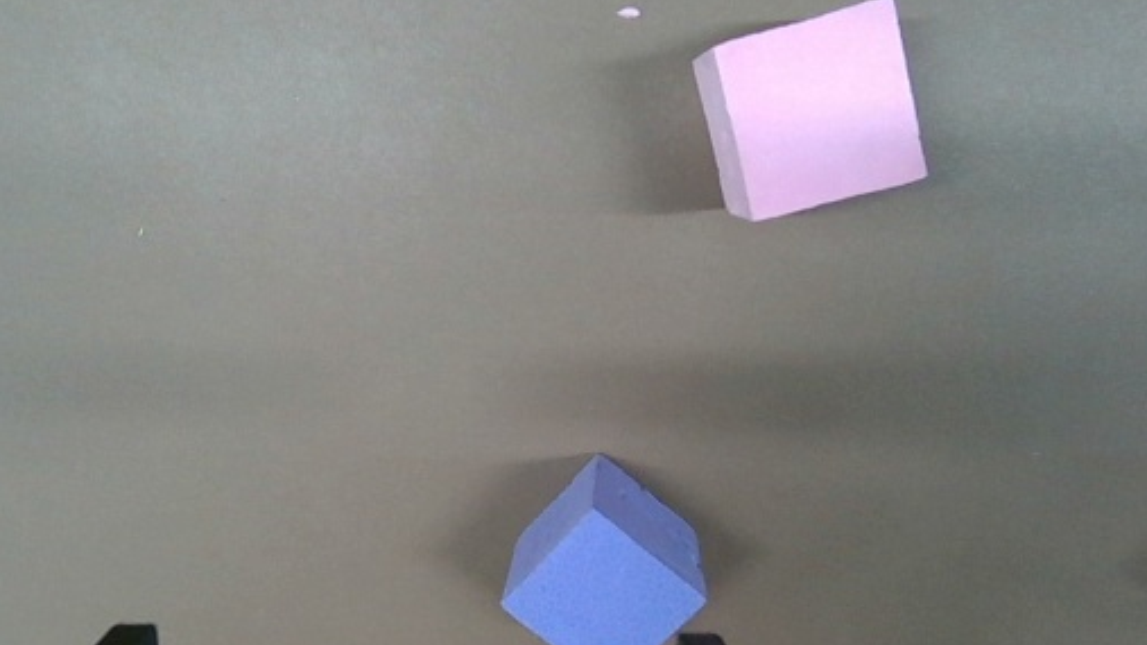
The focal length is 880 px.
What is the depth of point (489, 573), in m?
0.420
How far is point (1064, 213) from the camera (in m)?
0.349
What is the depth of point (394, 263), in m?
0.390
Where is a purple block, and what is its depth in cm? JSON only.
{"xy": [605, 580], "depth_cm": 34.8}
